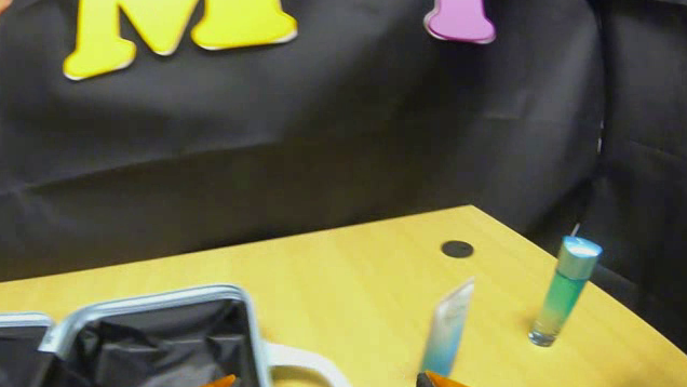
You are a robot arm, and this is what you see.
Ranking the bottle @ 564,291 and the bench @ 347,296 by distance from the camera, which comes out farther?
The bench.
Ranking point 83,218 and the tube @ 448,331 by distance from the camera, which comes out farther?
Point 83,218.
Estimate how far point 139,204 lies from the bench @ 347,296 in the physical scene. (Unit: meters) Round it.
0.34 m.
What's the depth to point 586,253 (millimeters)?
256 mm.
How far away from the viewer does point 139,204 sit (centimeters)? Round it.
46 cm.
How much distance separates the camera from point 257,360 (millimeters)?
229 mm.
